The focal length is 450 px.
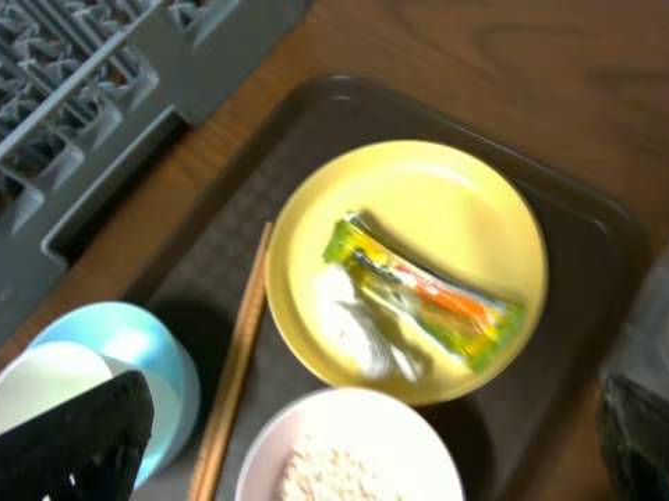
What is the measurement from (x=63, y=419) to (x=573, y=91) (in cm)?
38.4

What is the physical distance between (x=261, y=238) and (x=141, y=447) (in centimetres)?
25.5

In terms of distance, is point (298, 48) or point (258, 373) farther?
point (298, 48)

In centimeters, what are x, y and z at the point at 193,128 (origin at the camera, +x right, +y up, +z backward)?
(-12.1, 10.5, -39.9)

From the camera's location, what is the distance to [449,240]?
0.314 metres

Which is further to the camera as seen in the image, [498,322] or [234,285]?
[234,285]

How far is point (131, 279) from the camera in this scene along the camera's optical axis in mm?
358

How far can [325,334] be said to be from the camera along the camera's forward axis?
0.306 m

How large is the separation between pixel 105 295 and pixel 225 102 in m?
0.188

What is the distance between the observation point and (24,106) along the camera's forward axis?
426 millimetres

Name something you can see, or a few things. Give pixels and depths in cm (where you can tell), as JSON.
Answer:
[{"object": "white cup", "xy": [46, 397]}, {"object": "wrapper", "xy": [429, 291], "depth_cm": 29.8}]

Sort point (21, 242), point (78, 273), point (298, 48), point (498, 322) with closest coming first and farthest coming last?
point (498, 322)
point (21, 242)
point (78, 273)
point (298, 48)

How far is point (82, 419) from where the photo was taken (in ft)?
0.256

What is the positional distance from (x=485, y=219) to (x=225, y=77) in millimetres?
250

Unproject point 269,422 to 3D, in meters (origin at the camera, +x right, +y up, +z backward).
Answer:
(-0.042, -0.113, -0.300)

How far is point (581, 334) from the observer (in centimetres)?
27.8

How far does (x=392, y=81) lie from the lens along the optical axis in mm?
376

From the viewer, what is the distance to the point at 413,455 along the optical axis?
10.10 inches
